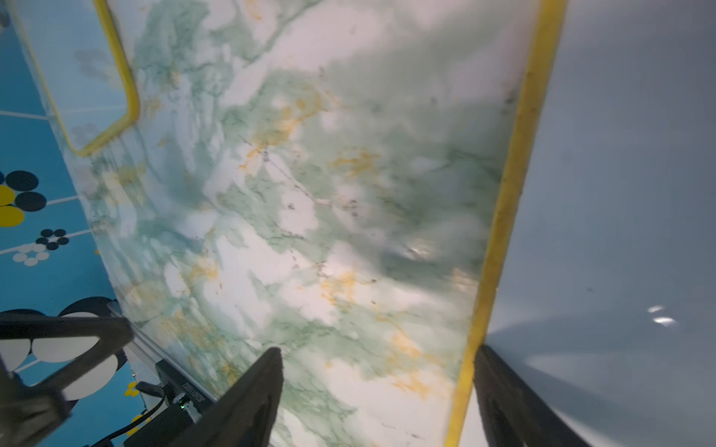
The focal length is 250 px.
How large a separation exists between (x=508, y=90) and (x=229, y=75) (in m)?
0.120

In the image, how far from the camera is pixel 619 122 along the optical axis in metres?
0.063

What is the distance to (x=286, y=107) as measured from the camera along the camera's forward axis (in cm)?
10.7

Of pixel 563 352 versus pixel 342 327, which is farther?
pixel 342 327

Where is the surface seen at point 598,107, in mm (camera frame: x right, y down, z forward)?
(59, -27, 64)

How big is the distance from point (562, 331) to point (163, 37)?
0.234 m

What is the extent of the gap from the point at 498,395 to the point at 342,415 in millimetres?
115

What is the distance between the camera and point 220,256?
0.579 feet

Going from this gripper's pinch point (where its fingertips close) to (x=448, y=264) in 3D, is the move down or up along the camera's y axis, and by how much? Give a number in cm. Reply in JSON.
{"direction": "up", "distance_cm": 3.5}

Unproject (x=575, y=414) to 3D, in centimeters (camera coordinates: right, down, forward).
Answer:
(7.8, 6.8, 9.3)

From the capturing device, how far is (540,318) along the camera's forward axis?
88 mm

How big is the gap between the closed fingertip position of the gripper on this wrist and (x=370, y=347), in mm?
34

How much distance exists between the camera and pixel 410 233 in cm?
10.0

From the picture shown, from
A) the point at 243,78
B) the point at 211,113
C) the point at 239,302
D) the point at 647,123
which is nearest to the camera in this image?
the point at 647,123

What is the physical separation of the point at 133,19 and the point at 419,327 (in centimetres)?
23.1

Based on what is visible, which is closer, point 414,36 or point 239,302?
point 414,36

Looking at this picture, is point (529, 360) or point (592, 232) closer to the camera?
point (592, 232)

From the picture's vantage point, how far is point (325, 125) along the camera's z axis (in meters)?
0.102

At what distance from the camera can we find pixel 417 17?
7.5 centimetres

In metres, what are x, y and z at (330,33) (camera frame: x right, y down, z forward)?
(-0.013, -0.062, 0.090)

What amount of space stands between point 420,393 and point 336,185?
0.102 metres

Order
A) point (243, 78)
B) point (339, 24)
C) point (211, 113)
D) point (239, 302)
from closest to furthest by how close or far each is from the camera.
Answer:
point (339, 24)
point (243, 78)
point (211, 113)
point (239, 302)

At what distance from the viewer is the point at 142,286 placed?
0.301 meters

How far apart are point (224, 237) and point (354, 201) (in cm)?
11.0

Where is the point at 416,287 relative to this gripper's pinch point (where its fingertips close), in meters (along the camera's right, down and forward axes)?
(0.020, -0.024, 0.011)

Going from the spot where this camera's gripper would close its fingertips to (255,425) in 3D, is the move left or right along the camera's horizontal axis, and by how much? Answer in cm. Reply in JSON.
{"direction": "left", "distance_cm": 3.8}

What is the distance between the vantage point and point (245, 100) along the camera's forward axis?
0.388ft
